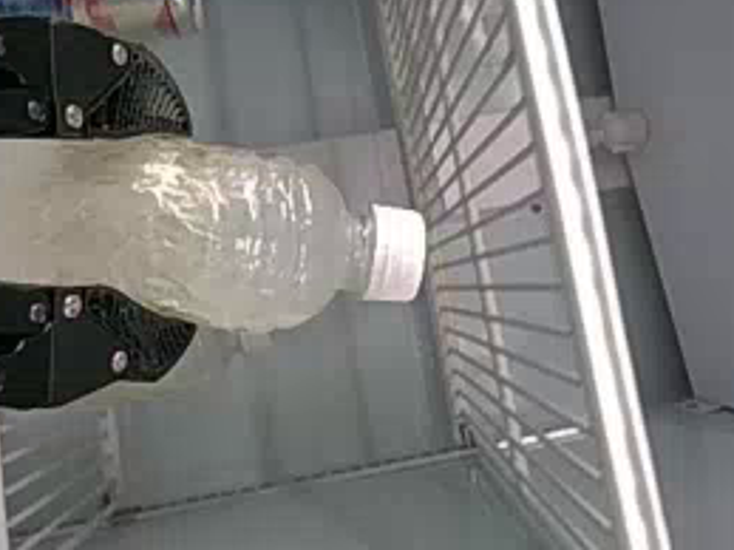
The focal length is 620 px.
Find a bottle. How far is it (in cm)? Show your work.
Position in the image: (213, 231)
Edge pixels: (136, 298), (164, 136)
Apparent size = sqrt((164 - 136)^2 + (298 - 136)^2) = 164 px
Physical size: about 4.2 cm
Depth = focal length * physical size / apparent size = 620 * 4.2 / 164 = 15.9 cm
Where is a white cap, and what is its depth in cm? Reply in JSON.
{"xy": [398, 225], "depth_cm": 17.1}
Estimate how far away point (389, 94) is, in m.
0.562
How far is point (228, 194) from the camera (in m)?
0.156
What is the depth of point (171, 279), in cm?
15.4
